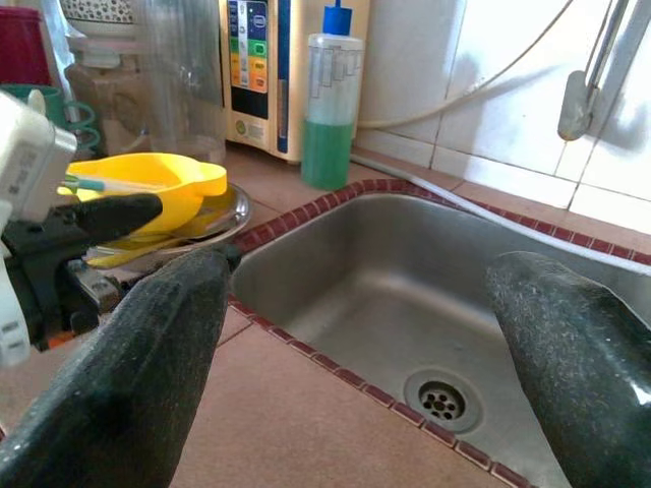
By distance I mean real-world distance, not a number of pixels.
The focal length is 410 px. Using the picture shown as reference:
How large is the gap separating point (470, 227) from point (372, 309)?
0.552ft

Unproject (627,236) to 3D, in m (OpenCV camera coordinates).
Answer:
(0.345, -0.002, 0.464)

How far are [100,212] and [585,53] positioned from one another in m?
0.507

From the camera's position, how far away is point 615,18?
0.403 meters

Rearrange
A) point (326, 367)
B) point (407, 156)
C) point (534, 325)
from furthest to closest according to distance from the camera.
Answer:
1. point (407, 156)
2. point (326, 367)
3. point (534, 325)

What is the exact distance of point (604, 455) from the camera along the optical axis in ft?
0.207

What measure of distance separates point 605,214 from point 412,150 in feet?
0.861

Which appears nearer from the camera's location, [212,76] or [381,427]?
[381,427]

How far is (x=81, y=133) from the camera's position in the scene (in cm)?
46.8

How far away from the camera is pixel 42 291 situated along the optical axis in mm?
180

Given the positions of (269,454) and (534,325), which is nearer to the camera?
(534,325)

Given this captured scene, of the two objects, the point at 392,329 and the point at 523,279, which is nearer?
the point at 523,279

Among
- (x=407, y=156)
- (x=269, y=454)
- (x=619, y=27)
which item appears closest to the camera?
(x=269, y=454)

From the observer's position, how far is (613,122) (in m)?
0.456

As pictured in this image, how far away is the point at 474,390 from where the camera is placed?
1.489 feet

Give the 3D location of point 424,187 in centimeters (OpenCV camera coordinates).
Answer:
(12.9, -6.6, 53.5)

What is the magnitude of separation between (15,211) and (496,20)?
1.725 feet

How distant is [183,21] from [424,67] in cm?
31.5

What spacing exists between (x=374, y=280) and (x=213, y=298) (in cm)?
50.4

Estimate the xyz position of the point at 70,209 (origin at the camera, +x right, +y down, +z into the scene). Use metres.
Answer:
(-0.142, -0.015, 0.223)

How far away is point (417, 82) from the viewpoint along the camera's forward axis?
1.869 feet

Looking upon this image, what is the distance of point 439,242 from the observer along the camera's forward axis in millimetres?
534

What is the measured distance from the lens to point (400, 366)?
0.475 metres
